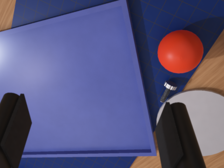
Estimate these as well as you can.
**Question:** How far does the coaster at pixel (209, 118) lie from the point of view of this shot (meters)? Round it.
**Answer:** About 0.26 m

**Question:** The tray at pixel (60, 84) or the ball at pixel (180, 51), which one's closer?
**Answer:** The ball

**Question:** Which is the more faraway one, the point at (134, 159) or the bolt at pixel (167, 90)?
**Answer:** The point at (134, 159)

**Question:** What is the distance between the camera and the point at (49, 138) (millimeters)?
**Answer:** About 337 mm

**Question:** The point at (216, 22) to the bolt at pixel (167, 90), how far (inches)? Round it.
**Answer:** About 3 in

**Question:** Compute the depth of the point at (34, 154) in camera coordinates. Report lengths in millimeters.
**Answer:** About 349 mm

